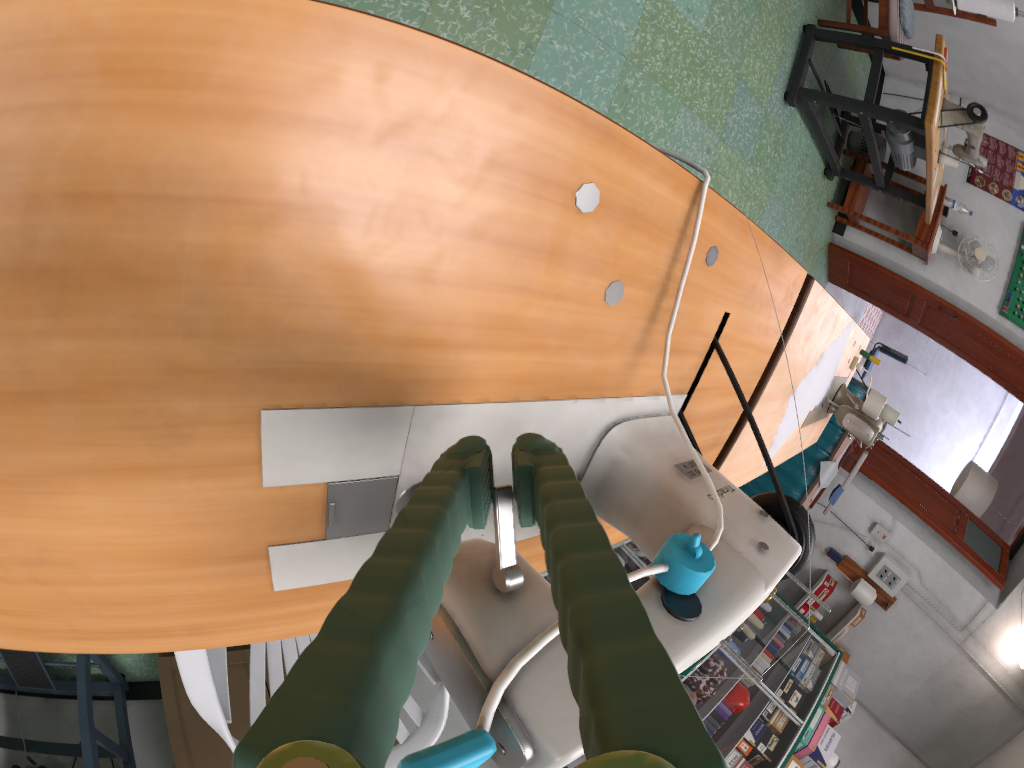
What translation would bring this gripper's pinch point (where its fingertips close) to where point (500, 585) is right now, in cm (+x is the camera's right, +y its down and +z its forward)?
(-0.1, 6.2, -1.3)

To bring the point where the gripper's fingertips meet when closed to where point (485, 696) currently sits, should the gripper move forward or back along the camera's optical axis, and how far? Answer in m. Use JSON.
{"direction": "back", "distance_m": 0.057}

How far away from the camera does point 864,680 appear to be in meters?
1.95

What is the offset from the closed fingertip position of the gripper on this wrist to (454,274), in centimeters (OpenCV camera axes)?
(-2.8, -11.2, 1.0)

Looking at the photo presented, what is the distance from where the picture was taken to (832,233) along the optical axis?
2.43 metres

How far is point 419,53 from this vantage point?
160 millimetres

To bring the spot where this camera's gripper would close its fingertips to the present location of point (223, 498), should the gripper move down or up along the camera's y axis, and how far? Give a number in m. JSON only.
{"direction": "down", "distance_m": 0.024}

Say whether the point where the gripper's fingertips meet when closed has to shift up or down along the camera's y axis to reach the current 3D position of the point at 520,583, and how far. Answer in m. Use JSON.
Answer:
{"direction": "down", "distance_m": 0.060}

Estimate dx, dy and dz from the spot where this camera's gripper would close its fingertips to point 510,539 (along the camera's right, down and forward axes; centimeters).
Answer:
(0.4, 3.6, -0.7)

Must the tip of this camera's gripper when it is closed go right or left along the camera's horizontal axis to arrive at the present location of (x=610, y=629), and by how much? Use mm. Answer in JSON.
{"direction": "right", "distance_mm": 26}

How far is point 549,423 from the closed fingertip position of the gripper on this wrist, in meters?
0.13

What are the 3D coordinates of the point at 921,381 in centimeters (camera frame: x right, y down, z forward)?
(735.2, -4.5, 514.3)

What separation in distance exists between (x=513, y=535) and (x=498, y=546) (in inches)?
0.42

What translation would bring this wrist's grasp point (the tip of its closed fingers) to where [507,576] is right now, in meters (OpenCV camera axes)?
(0.003, 0.054, -0.016)

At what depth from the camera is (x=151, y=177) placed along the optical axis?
0.12m

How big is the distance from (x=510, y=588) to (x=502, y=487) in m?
0.06

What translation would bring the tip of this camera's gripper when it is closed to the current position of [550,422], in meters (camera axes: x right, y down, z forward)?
(0.037, -0.016, 0.127)

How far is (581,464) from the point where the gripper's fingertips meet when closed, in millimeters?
207

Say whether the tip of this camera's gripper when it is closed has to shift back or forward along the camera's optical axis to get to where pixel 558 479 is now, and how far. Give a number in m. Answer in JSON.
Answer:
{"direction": "back", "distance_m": 0.051}
